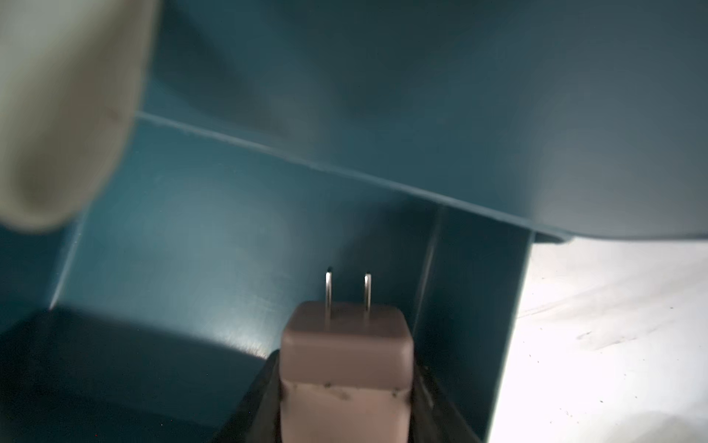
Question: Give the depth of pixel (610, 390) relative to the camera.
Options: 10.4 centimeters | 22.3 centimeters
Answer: 22.3 centimeters

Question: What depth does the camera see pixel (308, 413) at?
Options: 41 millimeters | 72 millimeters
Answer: 72 millimeters

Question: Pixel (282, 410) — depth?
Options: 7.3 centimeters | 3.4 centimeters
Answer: 7.3 centimeters

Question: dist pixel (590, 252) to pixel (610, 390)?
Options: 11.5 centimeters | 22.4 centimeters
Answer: 11.5 centimeters

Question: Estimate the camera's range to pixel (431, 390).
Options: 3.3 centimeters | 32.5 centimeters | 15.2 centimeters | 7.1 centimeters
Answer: 7.1 centimeters

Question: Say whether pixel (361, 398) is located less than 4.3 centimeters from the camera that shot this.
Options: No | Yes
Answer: No

